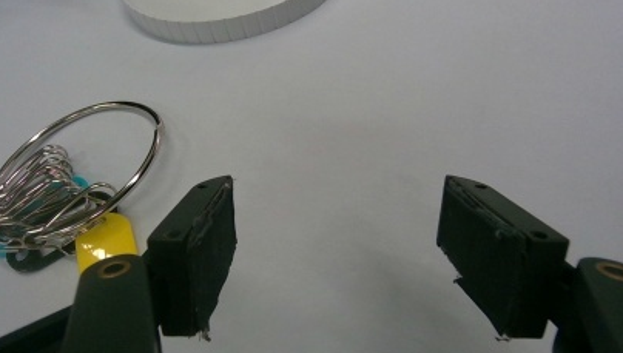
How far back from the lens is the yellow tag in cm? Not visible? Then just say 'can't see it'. The range from the camera to the yellow tag is 14 centimetres.
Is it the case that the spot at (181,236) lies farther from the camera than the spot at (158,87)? No.
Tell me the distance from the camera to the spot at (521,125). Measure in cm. The spot at (521,125) has a depth from the camera of 16 centimetres.
